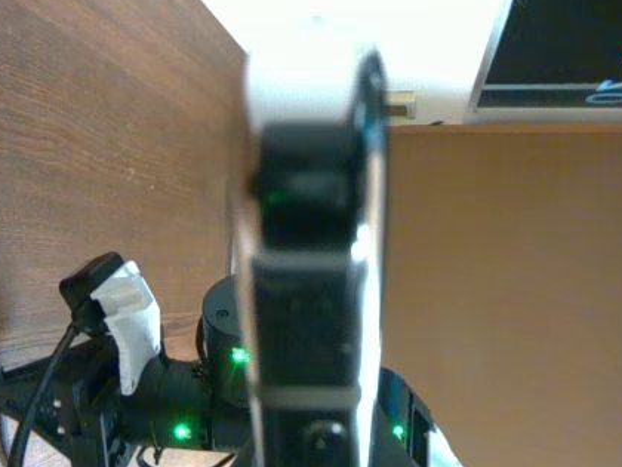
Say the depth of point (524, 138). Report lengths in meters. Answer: 1.058
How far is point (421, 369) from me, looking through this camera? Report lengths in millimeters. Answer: 1039
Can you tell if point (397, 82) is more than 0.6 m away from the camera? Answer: yes
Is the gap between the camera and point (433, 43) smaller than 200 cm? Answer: yes
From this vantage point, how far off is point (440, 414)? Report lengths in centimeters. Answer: 101.4
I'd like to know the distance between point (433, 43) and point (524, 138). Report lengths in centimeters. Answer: 49.4
